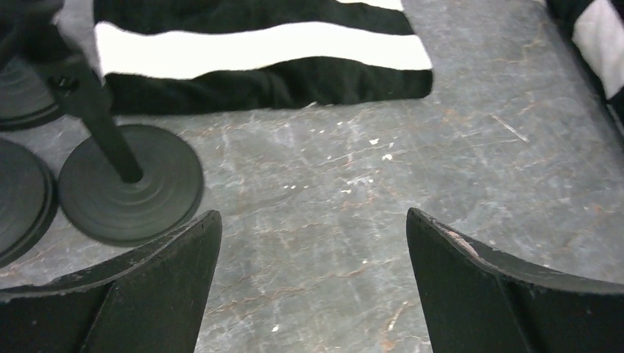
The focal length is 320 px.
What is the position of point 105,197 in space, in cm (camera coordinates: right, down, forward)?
(-16.9, 1.6, 25.2)

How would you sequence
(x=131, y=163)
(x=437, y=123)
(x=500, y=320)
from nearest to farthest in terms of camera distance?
(x=500, y=320), (x=131, y=163), (x=437, y=123)

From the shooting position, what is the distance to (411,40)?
422 mm

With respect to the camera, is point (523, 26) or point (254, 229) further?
point (523, 26)

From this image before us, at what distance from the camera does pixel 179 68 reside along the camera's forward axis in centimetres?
30.9

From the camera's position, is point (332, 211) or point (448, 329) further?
point (332, 211)

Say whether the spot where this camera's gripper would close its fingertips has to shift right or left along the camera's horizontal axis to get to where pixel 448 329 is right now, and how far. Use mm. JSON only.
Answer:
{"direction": "right", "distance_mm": 45}

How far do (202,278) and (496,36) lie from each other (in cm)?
61.3

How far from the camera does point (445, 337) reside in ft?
0.345

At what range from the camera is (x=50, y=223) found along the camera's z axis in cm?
25.0

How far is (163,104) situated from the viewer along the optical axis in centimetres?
29.9

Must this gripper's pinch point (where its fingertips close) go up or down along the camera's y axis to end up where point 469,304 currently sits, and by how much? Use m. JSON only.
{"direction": "down", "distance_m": 0.017}

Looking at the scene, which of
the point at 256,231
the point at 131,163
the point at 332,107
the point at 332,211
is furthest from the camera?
the point at 332,107

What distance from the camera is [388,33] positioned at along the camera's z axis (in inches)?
16.26

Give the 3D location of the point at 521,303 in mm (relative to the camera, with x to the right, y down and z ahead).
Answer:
(43, 26, 66)

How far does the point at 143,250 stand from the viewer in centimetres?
9.7

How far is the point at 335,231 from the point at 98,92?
22.8 centimetres

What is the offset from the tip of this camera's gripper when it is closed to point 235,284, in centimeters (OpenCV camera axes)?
(-6.9, 7.4, 12.5)

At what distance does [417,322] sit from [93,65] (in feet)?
1.330

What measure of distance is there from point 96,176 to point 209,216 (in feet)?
0.587

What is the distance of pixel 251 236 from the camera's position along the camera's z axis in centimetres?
29.4

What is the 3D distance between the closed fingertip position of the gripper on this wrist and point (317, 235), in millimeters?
168

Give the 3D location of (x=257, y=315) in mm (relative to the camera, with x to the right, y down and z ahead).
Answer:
(-50, 118, 270)

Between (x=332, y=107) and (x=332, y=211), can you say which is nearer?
(x=332, y=211)

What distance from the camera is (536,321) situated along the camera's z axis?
6.2 cm

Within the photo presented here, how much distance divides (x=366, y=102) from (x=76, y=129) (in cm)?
30.3

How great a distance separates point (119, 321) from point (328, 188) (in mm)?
271
